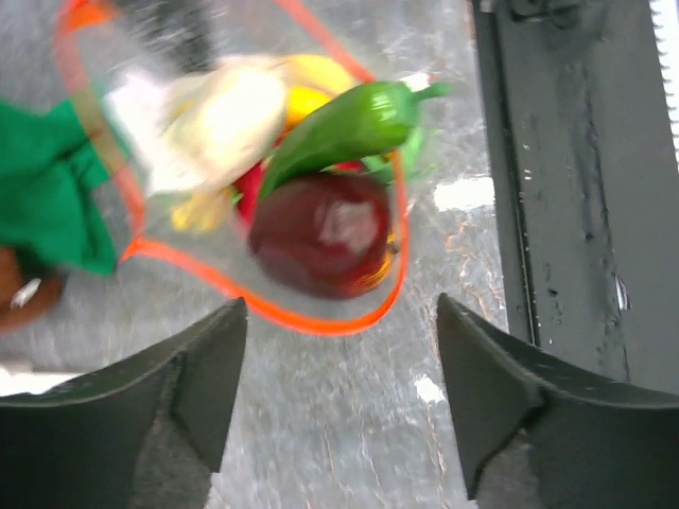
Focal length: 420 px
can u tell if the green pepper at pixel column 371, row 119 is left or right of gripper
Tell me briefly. Easy: right.
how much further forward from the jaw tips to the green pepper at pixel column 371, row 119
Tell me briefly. 7.4 centimeters ahead.
